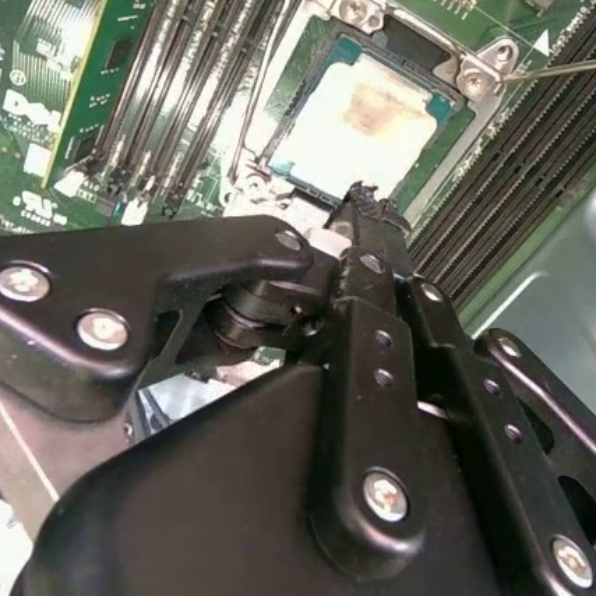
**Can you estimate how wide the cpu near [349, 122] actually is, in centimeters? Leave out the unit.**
4.3

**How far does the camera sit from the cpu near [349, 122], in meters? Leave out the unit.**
0.188

